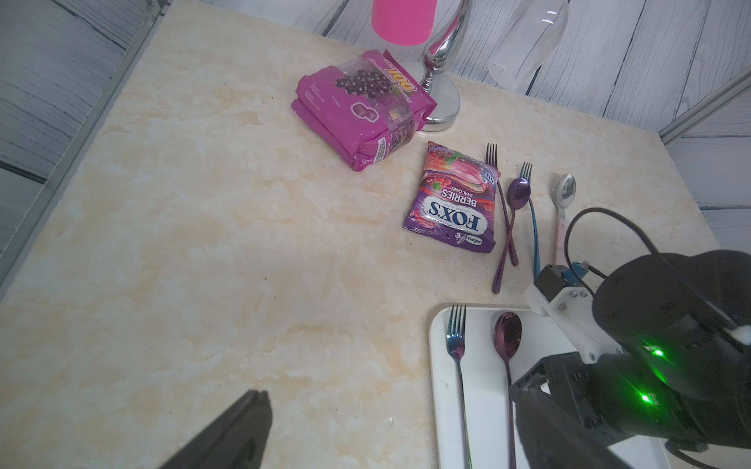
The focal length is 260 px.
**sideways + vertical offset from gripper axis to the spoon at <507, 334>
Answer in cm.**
Aligning the claw with the spoon at <507, 334> in the end effector's frame takes 15.1 centimeters to the right and 14.7 centimeters down.

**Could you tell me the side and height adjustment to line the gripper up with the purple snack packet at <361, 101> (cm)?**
To line the gripper up with the purple snack packet at <361, 101>, it should move 2.6 centimeters to the left and 8.7 centimeters up.

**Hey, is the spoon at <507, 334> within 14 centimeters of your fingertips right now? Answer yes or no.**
no

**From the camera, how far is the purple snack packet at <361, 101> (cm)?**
The purple snack packet at <361, 101> is at a depth of 34.5 centimeters.

